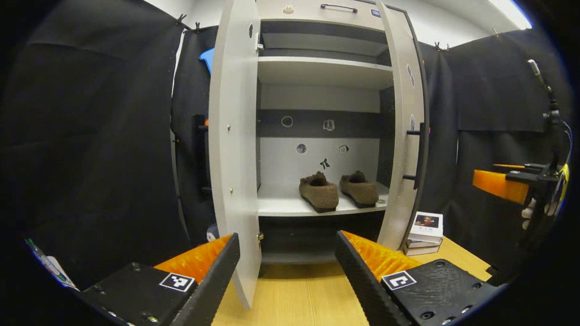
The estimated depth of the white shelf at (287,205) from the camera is 23.2 in.
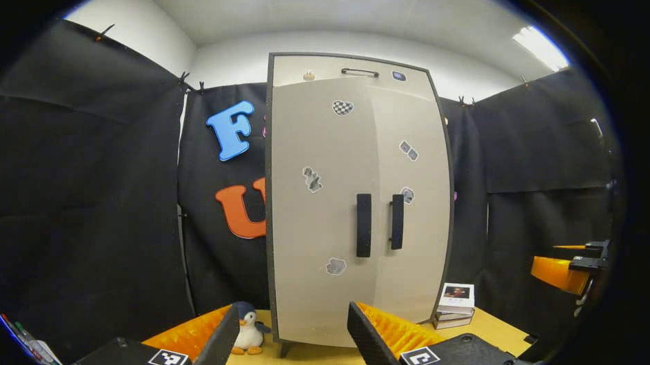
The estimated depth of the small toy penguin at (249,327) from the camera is 21.5 in.
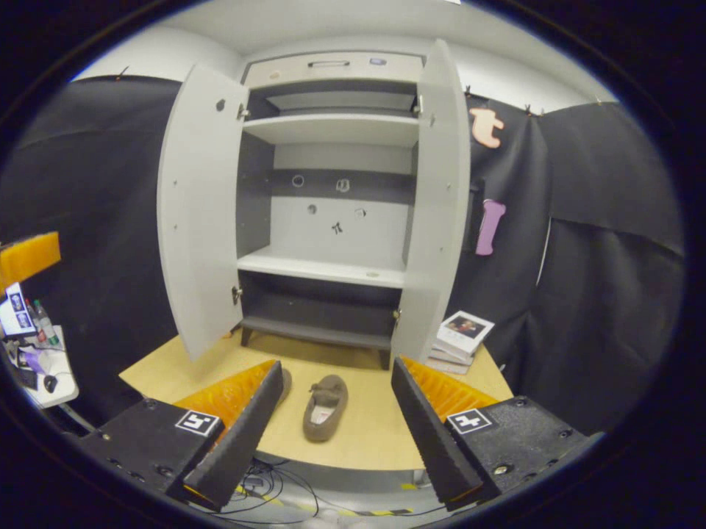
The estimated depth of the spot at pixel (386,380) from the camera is 23.8 in.
